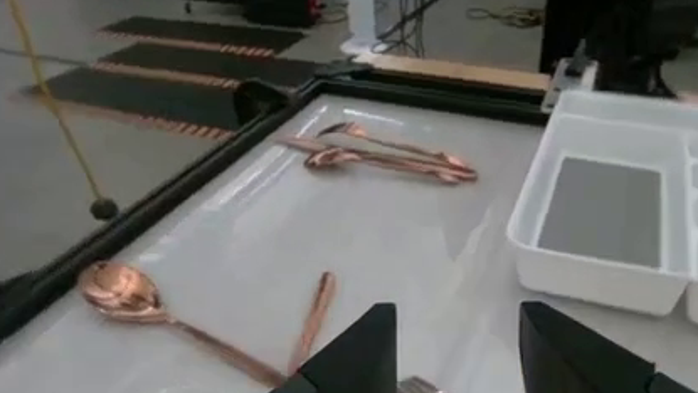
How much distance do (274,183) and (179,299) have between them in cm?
17.1

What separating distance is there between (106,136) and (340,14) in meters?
2.115

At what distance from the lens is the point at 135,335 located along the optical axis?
1.266 ft

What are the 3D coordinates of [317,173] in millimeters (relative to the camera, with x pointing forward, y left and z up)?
(561, 30, 22)

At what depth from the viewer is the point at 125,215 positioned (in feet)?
1.603

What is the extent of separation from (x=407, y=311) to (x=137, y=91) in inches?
122.52

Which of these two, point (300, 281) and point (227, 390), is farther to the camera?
point (300, 281)

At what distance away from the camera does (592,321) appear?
0.358 meters

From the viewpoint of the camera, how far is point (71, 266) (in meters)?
0.435

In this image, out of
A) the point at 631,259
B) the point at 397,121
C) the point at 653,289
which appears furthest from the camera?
the point at 397,121

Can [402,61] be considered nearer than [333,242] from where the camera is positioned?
No

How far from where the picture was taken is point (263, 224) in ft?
1.610

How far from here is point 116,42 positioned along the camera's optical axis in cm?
397.4

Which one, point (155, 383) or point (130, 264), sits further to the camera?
point (130, 264)

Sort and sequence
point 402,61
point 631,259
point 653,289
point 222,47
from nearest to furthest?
1. point 653,289
2. point 631,259
3. point 402,61
4. point 222,47

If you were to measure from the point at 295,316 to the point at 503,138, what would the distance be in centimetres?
33.6

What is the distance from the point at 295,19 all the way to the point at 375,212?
12.633ft

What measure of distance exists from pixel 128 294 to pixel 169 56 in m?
3.566

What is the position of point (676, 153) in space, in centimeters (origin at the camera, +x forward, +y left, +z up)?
(48.3, -30.8, 4.1)

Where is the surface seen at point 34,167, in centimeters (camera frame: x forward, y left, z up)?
(253.2, 134.7, 12.0)

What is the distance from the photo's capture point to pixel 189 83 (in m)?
3.272

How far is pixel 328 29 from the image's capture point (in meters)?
4.025

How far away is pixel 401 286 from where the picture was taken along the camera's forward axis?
0.407 m
